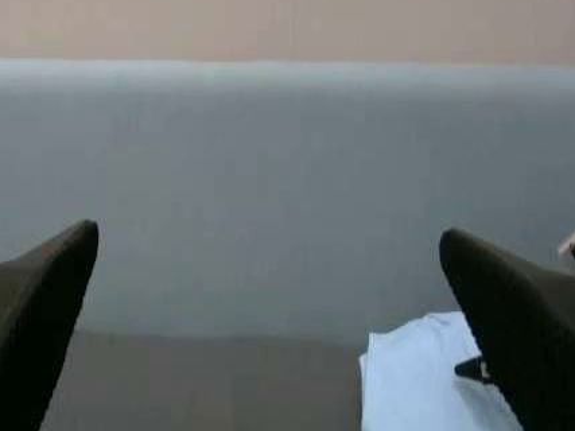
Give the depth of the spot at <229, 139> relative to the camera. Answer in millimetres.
approximately 746 mm
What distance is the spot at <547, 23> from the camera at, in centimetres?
approximately 88.7 cm
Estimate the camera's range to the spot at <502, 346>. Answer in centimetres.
approximately 11.3 cm
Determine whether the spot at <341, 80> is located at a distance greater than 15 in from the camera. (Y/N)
Y
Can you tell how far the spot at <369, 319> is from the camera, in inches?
approximately 31.7 in
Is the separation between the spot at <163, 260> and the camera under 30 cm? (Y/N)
N
